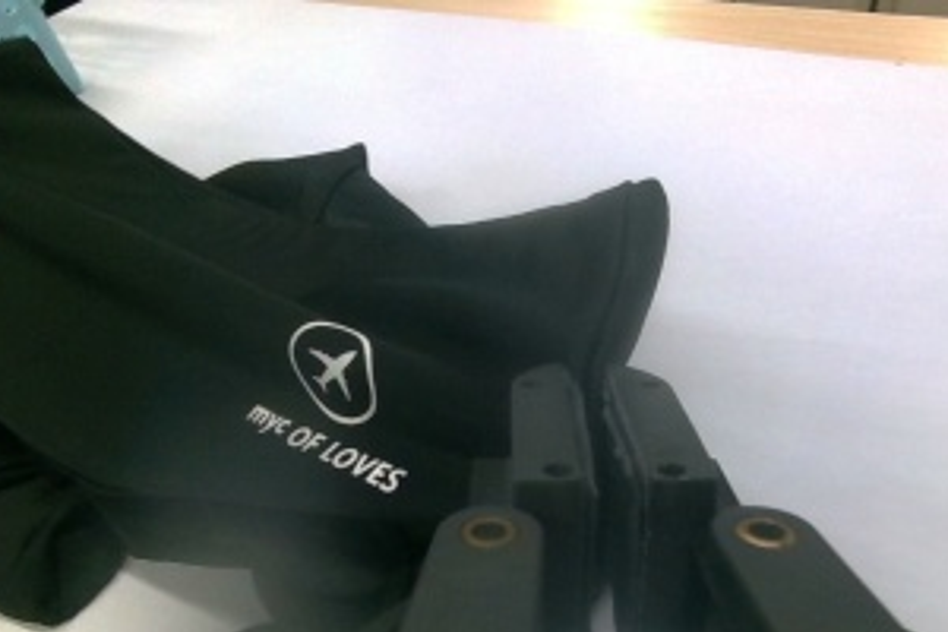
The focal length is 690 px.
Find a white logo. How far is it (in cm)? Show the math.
Position in the image: (330, 349)
Endpoints: (298, 374), (371, 374)
Span in the image = 371 - 298 = 73 px
Real span ≈ 1.8 cm
Distance from the camera = focal length * real span / span in the image = 690 * 1.8 / 73 = 17.0 cm
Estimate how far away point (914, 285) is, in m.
0.21
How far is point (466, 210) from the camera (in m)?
0.27
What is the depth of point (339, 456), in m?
0.14
